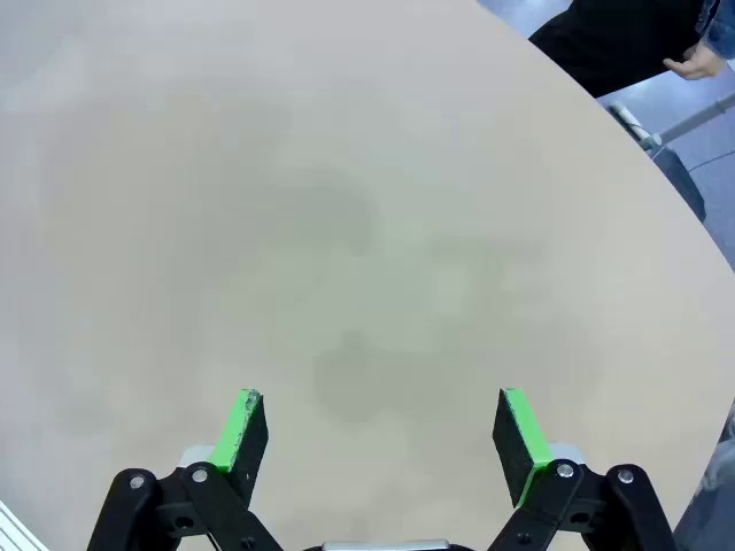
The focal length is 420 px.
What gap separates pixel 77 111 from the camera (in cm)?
23.8

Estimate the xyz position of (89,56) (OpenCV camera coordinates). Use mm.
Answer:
(-226, -183, 243)

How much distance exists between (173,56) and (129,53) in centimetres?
4.2

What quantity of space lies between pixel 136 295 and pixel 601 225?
0.347 m

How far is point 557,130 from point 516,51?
0.081m

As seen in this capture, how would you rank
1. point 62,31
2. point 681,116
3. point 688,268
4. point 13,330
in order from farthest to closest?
1. point 681,116
2. point 688,268
3. point 62,31
4. point 13,330

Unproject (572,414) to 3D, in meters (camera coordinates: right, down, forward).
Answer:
(0.154, 0.100, 0.276)

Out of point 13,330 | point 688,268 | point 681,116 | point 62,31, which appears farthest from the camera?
point 681,116

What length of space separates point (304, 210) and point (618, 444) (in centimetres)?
30.7

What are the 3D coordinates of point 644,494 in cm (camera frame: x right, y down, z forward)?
(7.4, 5.6, 8.2)

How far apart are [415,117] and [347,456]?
0.235 metres

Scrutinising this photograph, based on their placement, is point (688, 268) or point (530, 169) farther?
point (688, 268)

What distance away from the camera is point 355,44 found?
280 mm

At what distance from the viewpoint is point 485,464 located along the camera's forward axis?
26.0 centimetres

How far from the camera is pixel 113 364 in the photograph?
0.745 ft

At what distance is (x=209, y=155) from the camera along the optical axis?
9.94 inches

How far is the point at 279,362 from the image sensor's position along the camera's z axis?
0.806 feet

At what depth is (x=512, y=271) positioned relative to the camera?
279 mm

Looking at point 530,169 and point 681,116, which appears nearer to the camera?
point 530,169

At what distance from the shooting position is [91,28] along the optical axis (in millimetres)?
246

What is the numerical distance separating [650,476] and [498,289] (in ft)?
0.790

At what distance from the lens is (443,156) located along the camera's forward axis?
280 millimetres

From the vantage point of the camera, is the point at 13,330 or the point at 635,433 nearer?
the point at 13,330
